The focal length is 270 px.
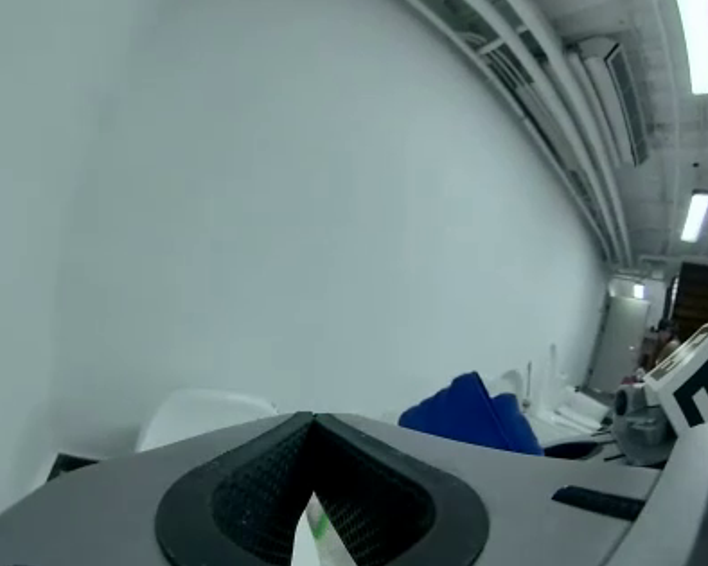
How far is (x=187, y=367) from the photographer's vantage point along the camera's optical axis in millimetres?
829

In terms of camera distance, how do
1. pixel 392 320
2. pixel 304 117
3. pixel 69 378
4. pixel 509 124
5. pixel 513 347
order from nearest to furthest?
pixel 69 378 → pixel 304 117 → pixel 392 320 → pixel 509 124 → pixel 513 347

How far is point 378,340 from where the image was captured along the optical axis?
1.306 m

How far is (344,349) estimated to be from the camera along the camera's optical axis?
47.37 inches

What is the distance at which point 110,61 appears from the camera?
0.524 meters

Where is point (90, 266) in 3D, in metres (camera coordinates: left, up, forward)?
(0.824, 0.052, 0.615)

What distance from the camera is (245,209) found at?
0.887 m

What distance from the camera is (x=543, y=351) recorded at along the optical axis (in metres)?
2.489

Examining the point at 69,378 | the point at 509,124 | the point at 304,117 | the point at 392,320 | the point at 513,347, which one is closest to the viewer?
the point at 69,378

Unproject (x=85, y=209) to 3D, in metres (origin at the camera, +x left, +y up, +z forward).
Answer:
(0.828, 0.238, 0.583)

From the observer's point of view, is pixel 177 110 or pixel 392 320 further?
pixel 392 320

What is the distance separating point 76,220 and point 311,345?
988 millimetres

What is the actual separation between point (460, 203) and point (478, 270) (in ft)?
1.454

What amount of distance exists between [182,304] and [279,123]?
76.1 centimetres

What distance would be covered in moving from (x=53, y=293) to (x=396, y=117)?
5.136 ft

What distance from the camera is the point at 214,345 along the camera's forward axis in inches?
34.71

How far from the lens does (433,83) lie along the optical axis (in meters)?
1.303

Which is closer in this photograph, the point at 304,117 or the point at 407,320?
the point at 304,117

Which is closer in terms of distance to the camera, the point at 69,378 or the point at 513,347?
the point at 69,378

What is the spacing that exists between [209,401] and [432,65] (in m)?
1.872

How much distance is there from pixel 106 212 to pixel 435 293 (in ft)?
4.971

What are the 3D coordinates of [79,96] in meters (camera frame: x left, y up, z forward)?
(0.852, 0.622, 0.494)

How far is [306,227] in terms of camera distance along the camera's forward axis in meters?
1.027
